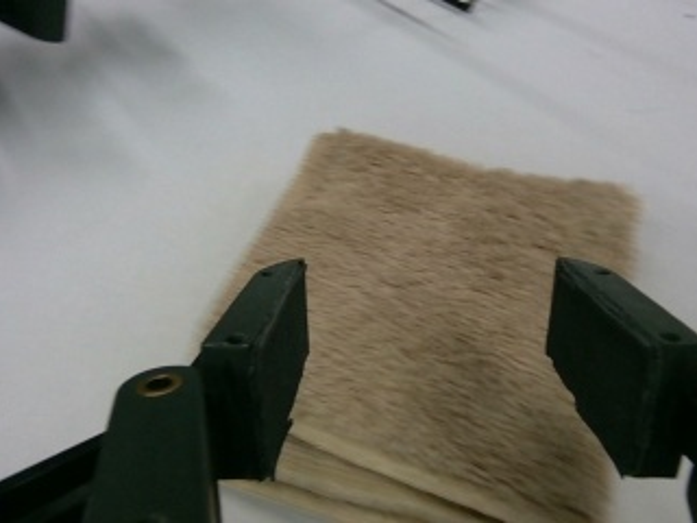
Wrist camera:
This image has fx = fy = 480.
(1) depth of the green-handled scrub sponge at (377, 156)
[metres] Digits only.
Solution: Not found
(2) is the surface at (565, 356) more distant from the lens than the surface at (676, 471)
Return a boolean.
Solution: True
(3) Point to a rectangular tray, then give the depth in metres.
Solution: Can't see any rectangular tray
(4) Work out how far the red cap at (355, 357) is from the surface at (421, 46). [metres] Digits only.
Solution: Red cap not found
(5) What's the range from the camera to the surface at (458, 323) in metres? Digits only.
Solution: 0.146
(6) 0.38 m — is the towel at (451, 284) closer than that to the camera? Return a boolean.
Solution: True
